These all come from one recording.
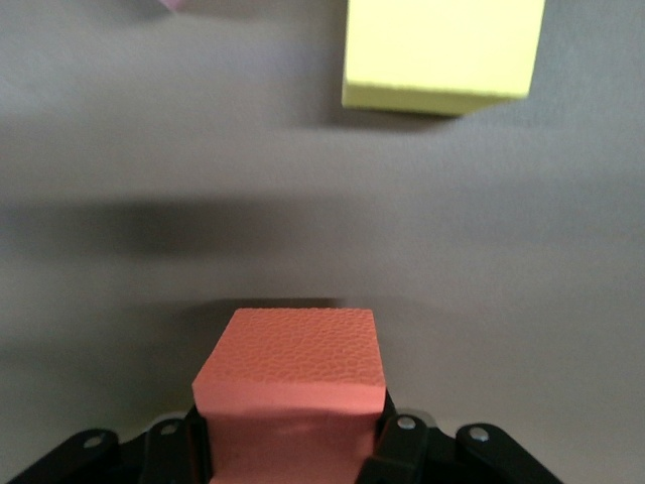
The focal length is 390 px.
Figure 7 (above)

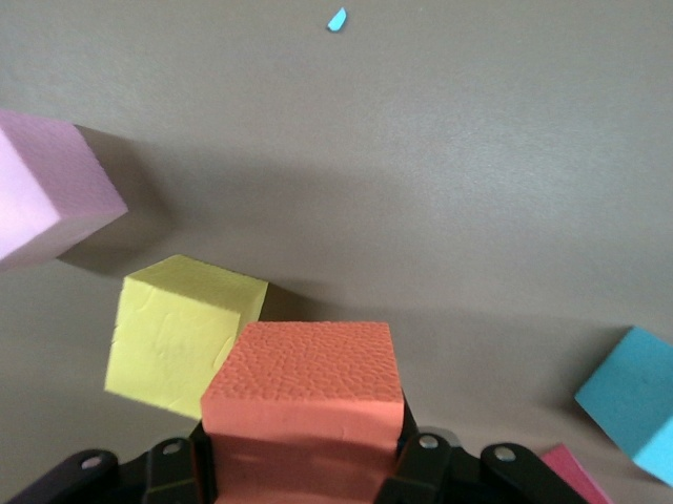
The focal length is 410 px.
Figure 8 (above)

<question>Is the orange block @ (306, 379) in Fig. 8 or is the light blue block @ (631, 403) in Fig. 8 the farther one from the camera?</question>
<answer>the light blue block</answer>
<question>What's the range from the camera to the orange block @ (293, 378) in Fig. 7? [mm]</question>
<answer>about 118 millimeters</answer>
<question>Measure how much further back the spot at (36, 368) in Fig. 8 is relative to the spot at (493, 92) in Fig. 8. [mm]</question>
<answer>about 49 millimeters</answer>
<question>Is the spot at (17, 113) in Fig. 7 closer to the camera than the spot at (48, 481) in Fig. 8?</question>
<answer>no</answer>
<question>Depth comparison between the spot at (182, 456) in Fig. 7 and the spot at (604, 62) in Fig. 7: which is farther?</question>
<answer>the spot at (604, 62) in Fig. 7</answer>
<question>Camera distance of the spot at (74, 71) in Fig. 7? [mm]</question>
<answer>about 178 millimeters</answer>
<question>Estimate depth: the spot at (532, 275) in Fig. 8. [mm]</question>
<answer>about 239 millimeters</answer>
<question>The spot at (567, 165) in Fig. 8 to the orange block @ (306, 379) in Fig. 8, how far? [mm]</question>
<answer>about 189 millimeters</answer>
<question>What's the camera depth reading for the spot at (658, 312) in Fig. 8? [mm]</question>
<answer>about 239 millimeters</answer>
